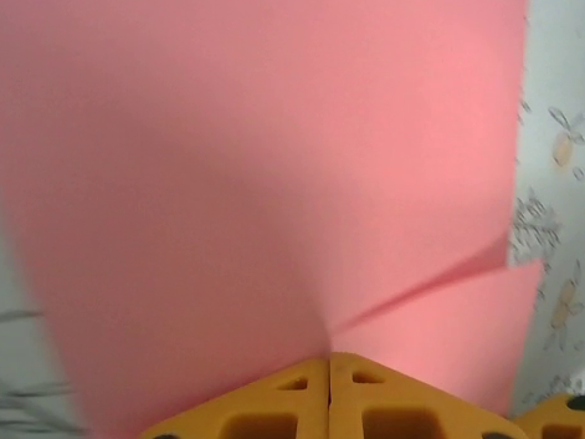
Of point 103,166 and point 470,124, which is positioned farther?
point 470,124

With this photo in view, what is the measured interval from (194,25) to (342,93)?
2.7 centimetres

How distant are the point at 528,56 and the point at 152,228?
3.60 inches

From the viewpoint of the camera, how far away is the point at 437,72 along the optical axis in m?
0.091

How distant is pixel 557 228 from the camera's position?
0.137 meters

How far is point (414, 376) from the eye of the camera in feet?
0.363

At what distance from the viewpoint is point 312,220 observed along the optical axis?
3.24 inches

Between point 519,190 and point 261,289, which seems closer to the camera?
point 261,289

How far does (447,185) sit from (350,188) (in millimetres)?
27

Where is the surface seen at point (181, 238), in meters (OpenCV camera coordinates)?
(-0.016, 0.003, 0.070)

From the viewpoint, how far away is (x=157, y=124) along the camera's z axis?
0.064 meters

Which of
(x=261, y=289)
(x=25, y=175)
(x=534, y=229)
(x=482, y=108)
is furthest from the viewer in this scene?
(x=534, y=229)

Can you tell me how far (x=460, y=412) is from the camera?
69 mm

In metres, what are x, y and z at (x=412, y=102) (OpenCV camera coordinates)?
(0.022, -0.022, 0.088)

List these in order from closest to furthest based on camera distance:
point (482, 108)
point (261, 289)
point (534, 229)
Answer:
point (261, 289), point (482, 108), point (534, 229)

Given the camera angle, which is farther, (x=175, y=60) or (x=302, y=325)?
(x=302, y=325)

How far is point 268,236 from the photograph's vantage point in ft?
0.257

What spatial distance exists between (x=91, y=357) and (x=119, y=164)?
27 mm

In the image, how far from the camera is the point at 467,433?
0.208 ft

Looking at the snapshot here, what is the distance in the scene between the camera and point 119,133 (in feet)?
0.204

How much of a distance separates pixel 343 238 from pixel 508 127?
0.052 metres

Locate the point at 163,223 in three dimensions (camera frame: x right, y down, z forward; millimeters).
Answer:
(-18, 0, 68)

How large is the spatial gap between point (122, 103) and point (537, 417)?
13.2 cm
